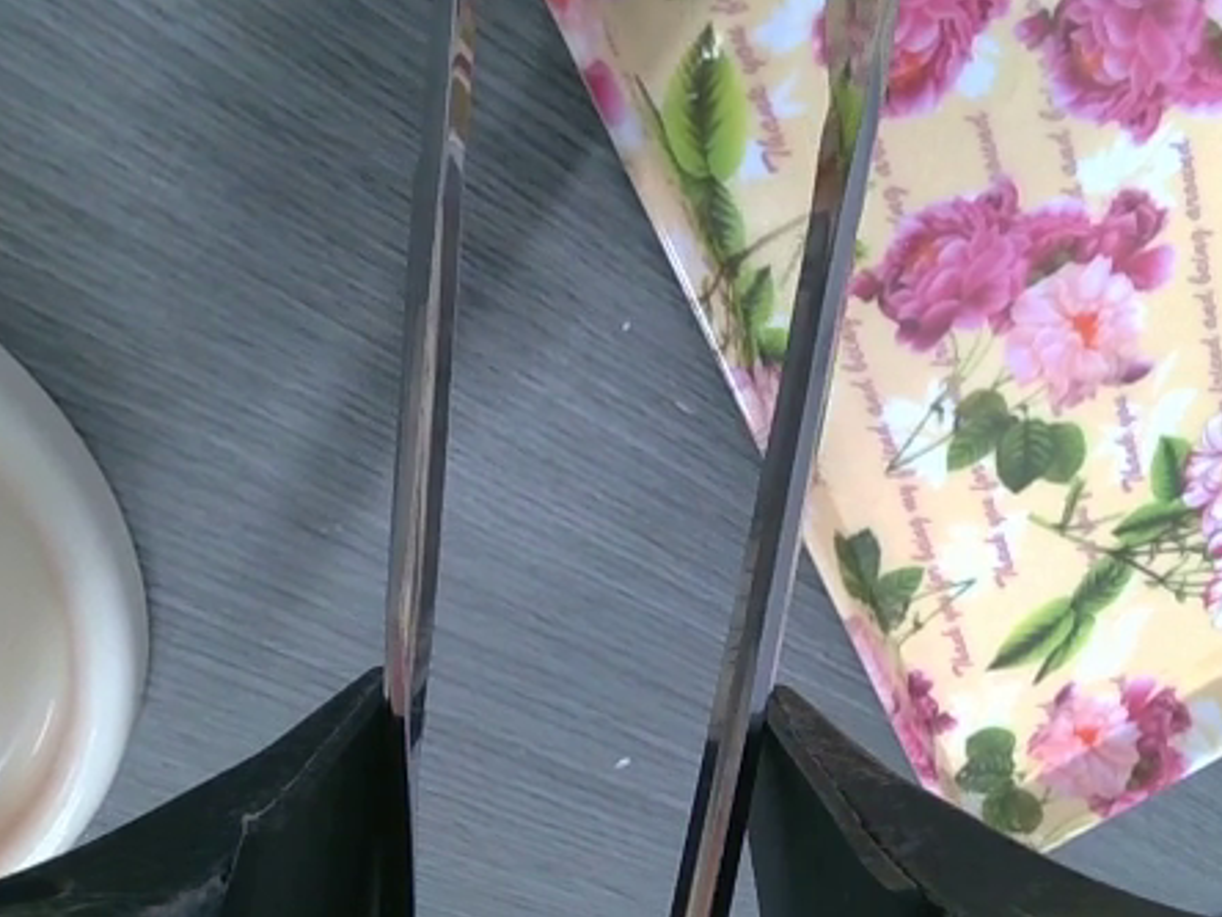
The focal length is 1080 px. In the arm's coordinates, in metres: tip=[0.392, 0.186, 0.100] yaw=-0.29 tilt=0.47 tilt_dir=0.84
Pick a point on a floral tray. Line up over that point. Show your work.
Floral tray: at (1146, 488)
Where the gripper would land: (498, 485)
Error right in the picture ≈ 0.152 m
Error up in the picture ≈ -0.010 m
Picture right, in the arm's axes = (cos(yaw), sin(yaw)) = (cos(-0.29), sin(-0.29)) = (0.958, -0.286)
Picture up, in the arm's axes = (-sin(yaw), cos(yaw)) = (0.286, 0.958)
Move = error right × picture right + error up × picture up = 0.152 × (0.958, -0.286) + (-0.010) × (0.286, 0.958) = (0.143, -0.053) m
Target = tip + move = (0.392, 0.186) + (0.143, -0.053) = (0.535, 0.133) m
Length of the move = √(0.143² + (-0.053)²) = 0.153 m
Lined up before moving (within 0.02 m)? 0.153 ≥ 0.02, so no
